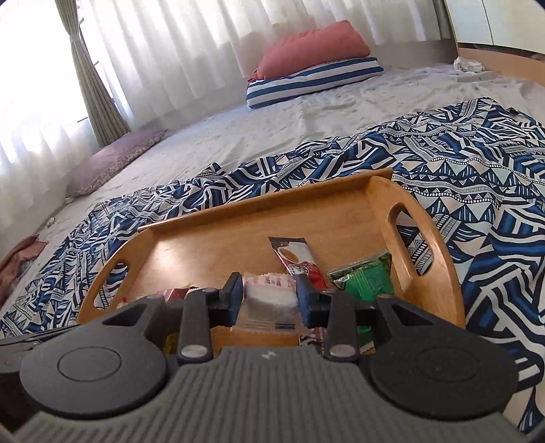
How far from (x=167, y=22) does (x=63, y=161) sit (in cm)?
104.5

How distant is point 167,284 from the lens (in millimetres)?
266

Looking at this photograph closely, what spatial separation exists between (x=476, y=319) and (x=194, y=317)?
176 mm

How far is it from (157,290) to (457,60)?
129.3 centimetres

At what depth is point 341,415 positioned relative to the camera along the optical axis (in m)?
0.036

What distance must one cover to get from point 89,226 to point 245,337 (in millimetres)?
632

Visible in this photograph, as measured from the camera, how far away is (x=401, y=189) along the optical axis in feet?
0.721

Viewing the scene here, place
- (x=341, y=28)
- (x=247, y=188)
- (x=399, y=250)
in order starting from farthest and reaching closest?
(x=341, y=28) > (x=247, y=188) > (x=399, y=250)

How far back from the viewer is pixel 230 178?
0.425 metres

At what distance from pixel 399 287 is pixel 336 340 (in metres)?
0.141

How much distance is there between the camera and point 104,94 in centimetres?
130.1

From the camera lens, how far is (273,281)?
5.26 inches

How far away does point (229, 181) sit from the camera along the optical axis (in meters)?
0.423

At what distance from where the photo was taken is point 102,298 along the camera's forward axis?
254 millimetres

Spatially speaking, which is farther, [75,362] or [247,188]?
[247,188]

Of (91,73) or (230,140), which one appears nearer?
(230,140)

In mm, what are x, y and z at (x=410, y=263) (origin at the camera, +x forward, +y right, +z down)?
(178, 113, 37)

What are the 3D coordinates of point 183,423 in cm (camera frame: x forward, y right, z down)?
(3.3, -1.6, 3.8)

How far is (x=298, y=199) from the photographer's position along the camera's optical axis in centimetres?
31.1

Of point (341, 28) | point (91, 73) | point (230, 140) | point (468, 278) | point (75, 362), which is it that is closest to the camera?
point (75, 362)

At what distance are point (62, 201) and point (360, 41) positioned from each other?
179.3 centimetres

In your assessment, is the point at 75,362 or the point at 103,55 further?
the point at 103,55

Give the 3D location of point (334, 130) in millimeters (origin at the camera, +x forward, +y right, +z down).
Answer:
(520, 141, -190)
